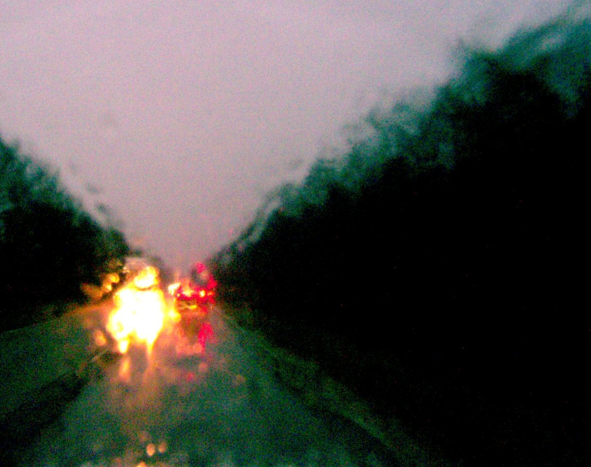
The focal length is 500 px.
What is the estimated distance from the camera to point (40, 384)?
6835 mm

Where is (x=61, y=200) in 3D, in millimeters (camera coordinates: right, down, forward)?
(-17137, -2557, 34340)

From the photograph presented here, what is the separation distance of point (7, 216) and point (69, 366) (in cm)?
2233

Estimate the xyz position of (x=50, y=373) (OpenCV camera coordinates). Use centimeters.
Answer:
(-418, 237, 775)

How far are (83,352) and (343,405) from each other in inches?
256

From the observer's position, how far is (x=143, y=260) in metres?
40.7

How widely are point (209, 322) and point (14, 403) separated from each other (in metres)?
17.2

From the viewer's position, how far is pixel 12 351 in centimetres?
1007

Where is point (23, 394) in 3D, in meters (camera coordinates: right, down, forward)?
(-3.82, 2.25, 6.27)

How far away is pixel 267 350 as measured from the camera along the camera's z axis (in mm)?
11322

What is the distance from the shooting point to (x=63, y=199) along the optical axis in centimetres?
3417

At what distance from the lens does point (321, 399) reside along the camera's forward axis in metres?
6.95

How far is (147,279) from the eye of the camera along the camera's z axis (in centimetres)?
3920

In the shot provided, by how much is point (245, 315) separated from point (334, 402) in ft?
53.6

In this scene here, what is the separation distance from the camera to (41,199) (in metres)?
34.0

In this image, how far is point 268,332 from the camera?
13819 mm

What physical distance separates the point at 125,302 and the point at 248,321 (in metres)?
22.2
